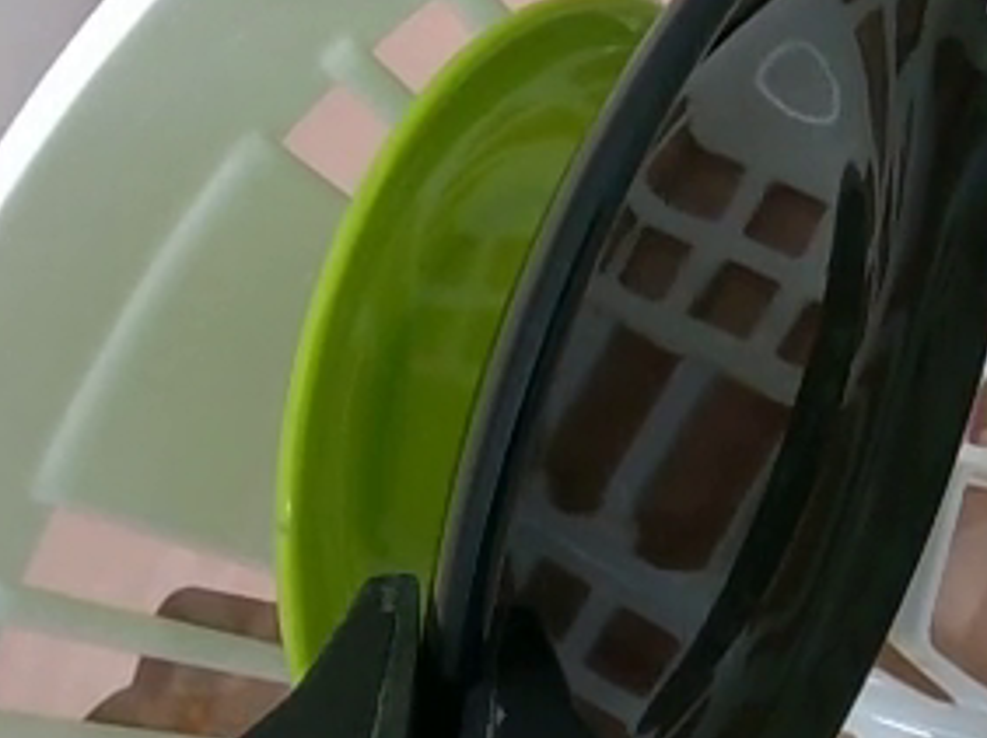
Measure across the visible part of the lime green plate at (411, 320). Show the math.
Actual size ~ 10.1 cm
Opposite edges: (288, 658), (541, 2)
Size in the image = sqrt((541 - 288)**2 + (658 - 2)**2) = 703 px
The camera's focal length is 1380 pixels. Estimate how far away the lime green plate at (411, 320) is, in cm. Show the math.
Distance = focal length * actual size / size in the image = 1380 * 10.1 / 703 = 19.8 cm
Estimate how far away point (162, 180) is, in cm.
22.2
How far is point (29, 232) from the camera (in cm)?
21.3
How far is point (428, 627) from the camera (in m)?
0.12
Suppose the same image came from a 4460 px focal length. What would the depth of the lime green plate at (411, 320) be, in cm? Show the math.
Distance = focal length * actual size / size in the image = 4460 * 10.1 / 703 = 64.1 cm
